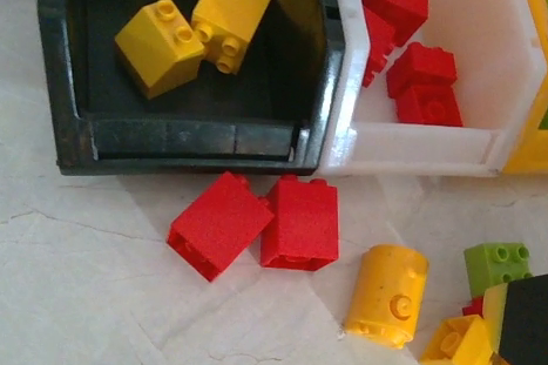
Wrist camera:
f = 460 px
**Question:** Starting at the small red plastic brick at column 228, row 217 and applying the offset to the red lego at column 420, row 66 twice, on which side of the red lego at column 420, row 66 do you land, left or right?
**Answer:** Right

**Question:** Which way should a virtual pan shift the view, left or right, so that the red lego at column 420, row 66 drifts toward the centre?
**Answer:** Right

